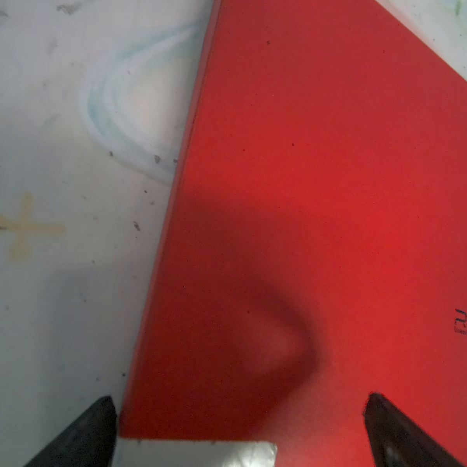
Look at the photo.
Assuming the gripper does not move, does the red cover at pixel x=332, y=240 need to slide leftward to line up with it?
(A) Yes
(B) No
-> (A) Yes
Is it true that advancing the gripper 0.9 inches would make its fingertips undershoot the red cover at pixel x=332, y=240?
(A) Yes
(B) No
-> (A) Yes
